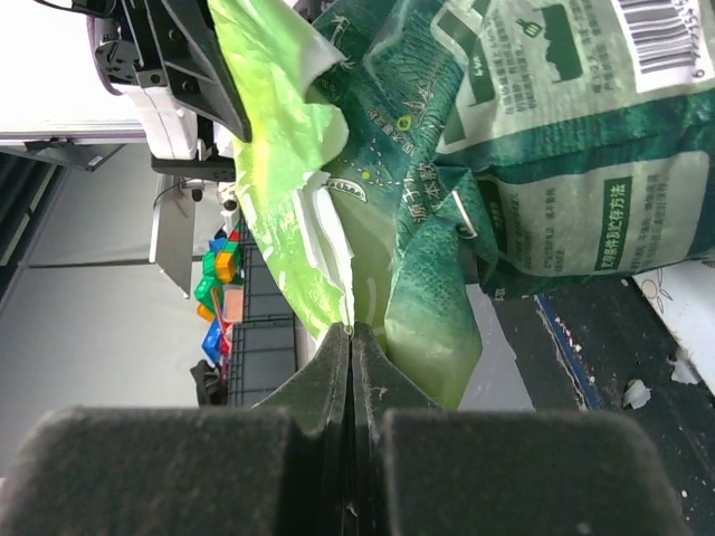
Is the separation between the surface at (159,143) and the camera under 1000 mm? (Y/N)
Y
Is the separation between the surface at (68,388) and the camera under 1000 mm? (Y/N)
N
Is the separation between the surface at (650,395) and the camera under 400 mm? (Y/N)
Y
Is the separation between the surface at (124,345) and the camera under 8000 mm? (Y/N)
Y
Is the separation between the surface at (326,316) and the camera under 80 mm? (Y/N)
N
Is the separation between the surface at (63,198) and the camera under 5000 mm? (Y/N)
Y
